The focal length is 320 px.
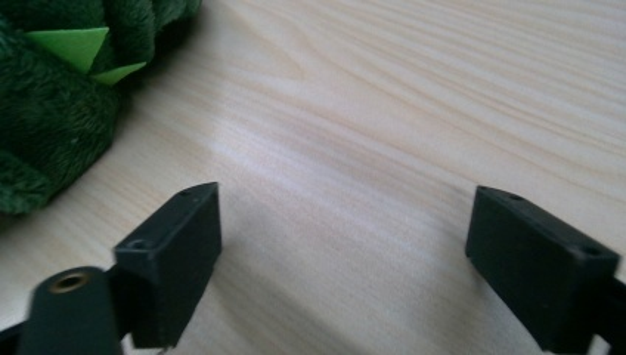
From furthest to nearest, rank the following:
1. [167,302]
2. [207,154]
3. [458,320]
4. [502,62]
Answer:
[502,62] > [207,154] > [458,320] > [167,302]

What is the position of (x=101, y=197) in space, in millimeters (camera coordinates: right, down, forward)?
(-75, 7, 113)

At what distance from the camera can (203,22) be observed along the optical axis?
0.516 ft

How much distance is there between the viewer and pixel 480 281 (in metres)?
0.099

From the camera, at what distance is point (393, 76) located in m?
0.140

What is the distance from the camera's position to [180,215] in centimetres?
7.2

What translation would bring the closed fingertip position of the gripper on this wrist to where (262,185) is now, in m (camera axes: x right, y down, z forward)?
(-0.027, -0.006, 0.003)

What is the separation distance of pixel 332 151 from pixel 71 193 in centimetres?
9.6

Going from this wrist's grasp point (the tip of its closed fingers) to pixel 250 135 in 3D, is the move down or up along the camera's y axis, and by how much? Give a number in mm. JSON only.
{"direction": "up", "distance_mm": 25}

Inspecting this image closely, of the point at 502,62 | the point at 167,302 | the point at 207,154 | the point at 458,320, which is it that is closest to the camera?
the point at 167,302

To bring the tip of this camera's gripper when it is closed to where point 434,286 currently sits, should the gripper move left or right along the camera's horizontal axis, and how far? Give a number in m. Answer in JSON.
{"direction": "right", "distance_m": 0.029}

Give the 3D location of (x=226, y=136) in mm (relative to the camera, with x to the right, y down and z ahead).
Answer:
(-33, -16, 125)

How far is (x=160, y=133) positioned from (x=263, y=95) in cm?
4.4

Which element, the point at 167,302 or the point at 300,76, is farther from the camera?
the point at 300,76

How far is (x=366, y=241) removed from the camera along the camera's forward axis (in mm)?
105

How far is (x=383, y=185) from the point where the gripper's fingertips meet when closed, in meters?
0.018

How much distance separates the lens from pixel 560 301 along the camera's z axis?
6.1 cm

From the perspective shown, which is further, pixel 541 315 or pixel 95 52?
pixel 95 52

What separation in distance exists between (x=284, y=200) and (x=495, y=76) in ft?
0.356

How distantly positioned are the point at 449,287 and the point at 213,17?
0.159 meters

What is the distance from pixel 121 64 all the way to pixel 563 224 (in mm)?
146

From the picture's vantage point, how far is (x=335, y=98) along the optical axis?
134 millimetres

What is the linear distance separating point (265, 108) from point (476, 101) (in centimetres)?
8.8

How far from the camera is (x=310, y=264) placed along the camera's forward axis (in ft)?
0.335

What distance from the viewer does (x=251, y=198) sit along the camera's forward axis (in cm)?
11.3

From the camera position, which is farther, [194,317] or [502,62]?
[502,62]

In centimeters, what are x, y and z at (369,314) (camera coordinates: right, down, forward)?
(1.7, 4.0, 9.5)
